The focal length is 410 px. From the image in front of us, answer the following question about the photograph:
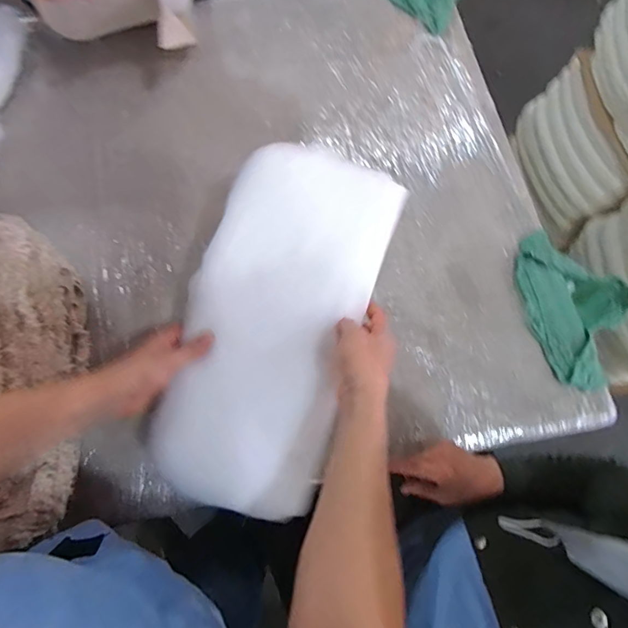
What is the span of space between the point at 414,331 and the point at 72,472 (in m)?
0.51

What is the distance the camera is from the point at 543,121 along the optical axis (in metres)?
1.33

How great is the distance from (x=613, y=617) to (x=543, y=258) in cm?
50.6

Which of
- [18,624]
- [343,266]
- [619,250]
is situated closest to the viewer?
[18,624]

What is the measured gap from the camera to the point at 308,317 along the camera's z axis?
1.747ft

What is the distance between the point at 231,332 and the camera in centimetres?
53.3

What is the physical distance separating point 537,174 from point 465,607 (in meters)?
1.37

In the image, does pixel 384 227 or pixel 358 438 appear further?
pixel 384 227

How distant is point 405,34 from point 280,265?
0.65 meters

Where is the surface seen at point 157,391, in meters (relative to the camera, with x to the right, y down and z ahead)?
(-0.194, 0.096, 0.513)

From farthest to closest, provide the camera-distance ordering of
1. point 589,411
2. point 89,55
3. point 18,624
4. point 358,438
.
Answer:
point 89,55, point 589,411, point 358,438, point 18,624

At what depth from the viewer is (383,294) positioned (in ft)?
2.25

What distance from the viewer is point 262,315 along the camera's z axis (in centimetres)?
53.3

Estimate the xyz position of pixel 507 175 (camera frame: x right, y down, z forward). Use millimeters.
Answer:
(366, -261, 761)

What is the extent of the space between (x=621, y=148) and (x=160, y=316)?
1236 mm

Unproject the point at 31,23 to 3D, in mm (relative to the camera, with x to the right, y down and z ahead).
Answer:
(-596, -615, 858)

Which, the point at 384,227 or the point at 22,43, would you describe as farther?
the point at 22,43

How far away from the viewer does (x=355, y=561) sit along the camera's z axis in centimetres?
35.3

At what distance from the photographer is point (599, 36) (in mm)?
1056

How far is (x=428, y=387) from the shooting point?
0.63m

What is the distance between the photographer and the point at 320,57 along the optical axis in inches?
32.43

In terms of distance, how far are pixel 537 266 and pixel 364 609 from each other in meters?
0.59

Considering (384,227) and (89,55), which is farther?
(89,55)
